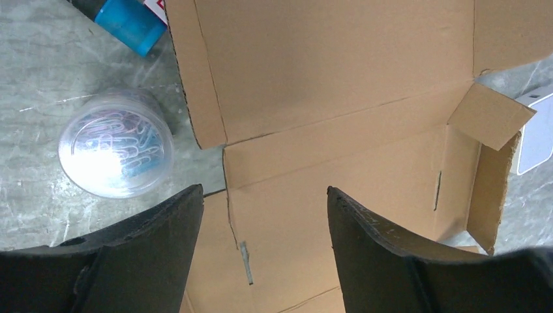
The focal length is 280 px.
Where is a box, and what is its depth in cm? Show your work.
Pixel: (535, 148)
Edges: (531, 169), (537, 88)
Size in the image = sqrt((537 - 531)^2 + (169 - 88)^2) = 81 px
Actual size ≈ 10.8 cm
Depth = focal length * actual size / size in the image = 280 * 10.8 / 81 = 37.3 cm
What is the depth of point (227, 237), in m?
0.268
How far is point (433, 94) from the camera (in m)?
0.264
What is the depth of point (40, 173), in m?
0.196
